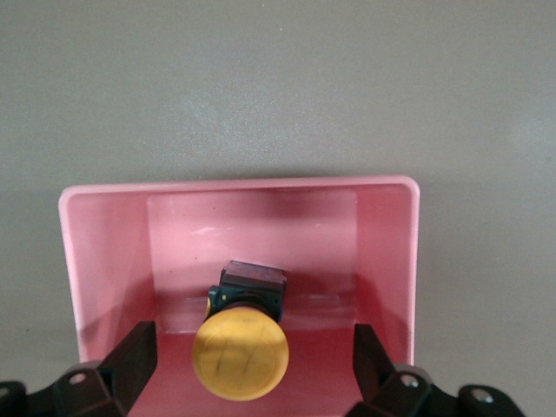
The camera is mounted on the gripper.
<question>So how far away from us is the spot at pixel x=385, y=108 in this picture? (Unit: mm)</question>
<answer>196 mm</answer>
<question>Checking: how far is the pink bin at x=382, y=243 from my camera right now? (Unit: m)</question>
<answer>0.17 m</answer>
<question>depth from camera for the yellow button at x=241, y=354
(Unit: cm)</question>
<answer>13 cm</answer>
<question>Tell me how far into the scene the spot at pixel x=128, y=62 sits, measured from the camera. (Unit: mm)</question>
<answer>189 mm</answer>
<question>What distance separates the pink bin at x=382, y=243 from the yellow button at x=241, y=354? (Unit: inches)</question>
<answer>3 in</answer>
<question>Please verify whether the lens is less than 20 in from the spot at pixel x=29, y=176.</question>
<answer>yes</answer>
